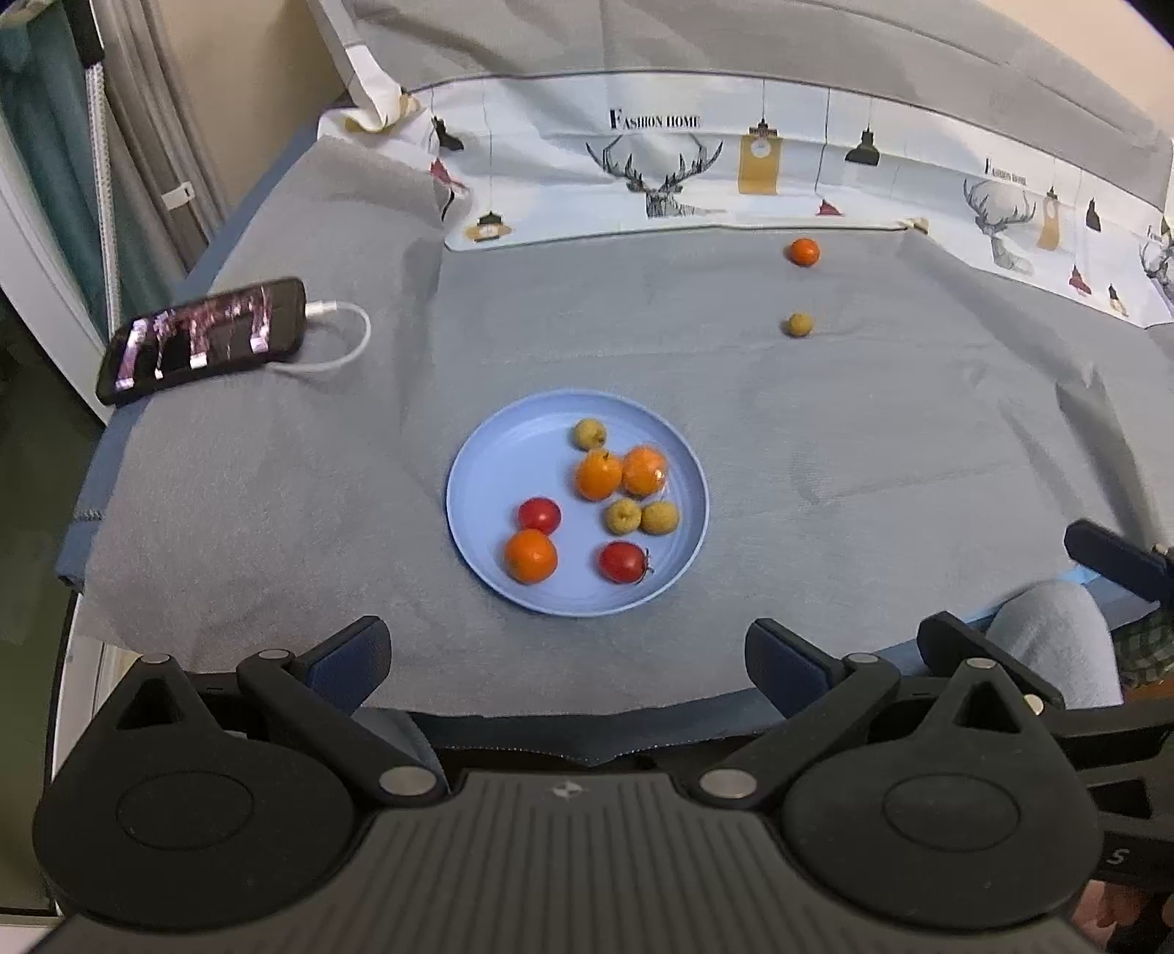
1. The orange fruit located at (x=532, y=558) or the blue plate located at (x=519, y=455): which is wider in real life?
blue plate
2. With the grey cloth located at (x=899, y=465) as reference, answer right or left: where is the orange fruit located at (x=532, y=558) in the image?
left
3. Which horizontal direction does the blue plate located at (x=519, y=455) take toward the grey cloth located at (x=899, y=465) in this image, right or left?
right
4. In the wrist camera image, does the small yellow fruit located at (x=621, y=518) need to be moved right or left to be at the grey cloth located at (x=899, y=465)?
right
